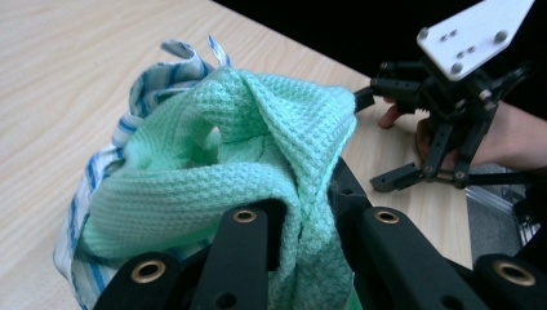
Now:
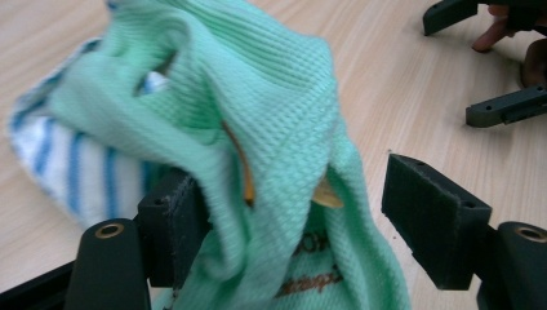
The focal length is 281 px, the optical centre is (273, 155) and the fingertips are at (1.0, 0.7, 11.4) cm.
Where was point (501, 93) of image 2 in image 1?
[399, 162]
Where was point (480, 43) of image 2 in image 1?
[383, 121]
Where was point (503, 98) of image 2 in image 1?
[392, 173]
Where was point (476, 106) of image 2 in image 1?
[375, 179]
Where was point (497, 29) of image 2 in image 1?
[392, 111]
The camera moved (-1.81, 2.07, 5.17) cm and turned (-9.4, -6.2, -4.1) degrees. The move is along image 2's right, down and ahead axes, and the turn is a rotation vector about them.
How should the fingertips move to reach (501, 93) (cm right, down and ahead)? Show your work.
Same point in image 1: (399, 162)
Lens distortion: small
Without the rotation = (399, 162) rotated by (9.4, 6.2, 4.1) degrees = (439, 125)
Parallax in x = 439 - 501 = -62 px
Pixels from centre = 439 - 273 = 166 px
Depth = (focal length * move right - pixels from centre * move ahead) / parallax = (281 * (-1.81) - 166 * 5.17) / (-62) = (-508.61 - 858.22) / (-62) = -1366.83 / (-62) = 22.0 cm
Right of the camera ~ 18.0 cm
Down from the camera ~ -4.9 cm
Offset = (right, down, depth) - fingertips = (18.0, -4.9, 22.0) - (1.0, 0.7, 11.4) = (17.0, -5.6, 10.6) cm
Between the fingers? no
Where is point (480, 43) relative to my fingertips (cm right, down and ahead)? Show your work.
Same point in image 1: (383, 121)
Lens distortion: small
Without the rotation = (383, 121) rotated by (9.4, 6.2, 4.1) degrees = (428, 80)
Parallax in x = 428 - 480 = -52 px
Pixels from centre = 428 - 273 = 155 px
Depth = (focal length * move right - pixels from centre * move ahead) / parallax = (281 * (-1.81) - 155 * 5.17) / (-52) = (-508.61 - 801.35) / (-52) = -1309.96 / (-52) = 25.2 cm
Right of the camera ~ 18.8 cm
Down from the camera ~ -10.2 cm
Offset = (right, down, depth) - fingertips = (18.8, -10.2, 25.2) - (1.0, 0.7, 11.4) = (17.8, -10.9, 13.8) cm
Between the fingers? no
